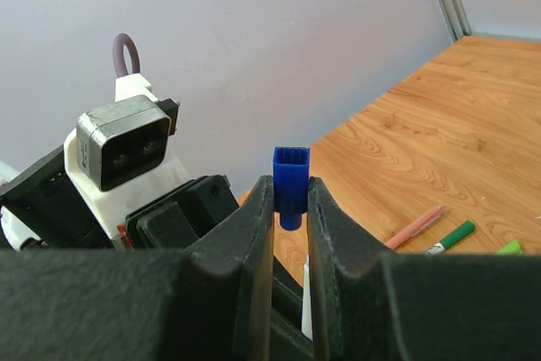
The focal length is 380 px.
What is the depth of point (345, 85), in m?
0.810
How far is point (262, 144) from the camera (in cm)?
79.2
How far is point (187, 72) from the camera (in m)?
0.702
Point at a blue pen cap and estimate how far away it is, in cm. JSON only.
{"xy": [290, 161], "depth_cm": 13.9}
